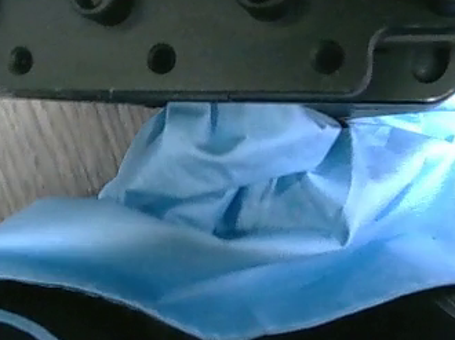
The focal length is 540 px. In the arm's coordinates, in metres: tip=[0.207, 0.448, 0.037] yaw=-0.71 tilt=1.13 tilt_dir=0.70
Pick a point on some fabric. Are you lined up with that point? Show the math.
Fabric: at (334, 225)
Spot straight below the gripper: (215, 219)
Error right in the picture: about 0.009 m
Error up in the picture: about -0.006 m
Picture right, in the arm's axes = (cos(yaw), sin(yaw)) = (cos(-0.71), sin(-0.71)) = (0.758, -0.652)
Picture up, in the arm's axes = (-sin(yaw), cos(yaw)) = (0.652, 0.758)
Move = error right * picture right + error up * picture up = 0.009 * (0.758, -0.652) + (-0.006) * (0.652, 0.758) = (0.003, -0.010) m
New position = tip + move = (0.207, 0.448) + (0.003, -0.010) = (0.210, 0.438) m
Length of the move = sqrt(0.003^2 + (-0.010)^2) = 0.010 m
Lined up (within 0.02 m)? 0.010 < 0.02, so yes
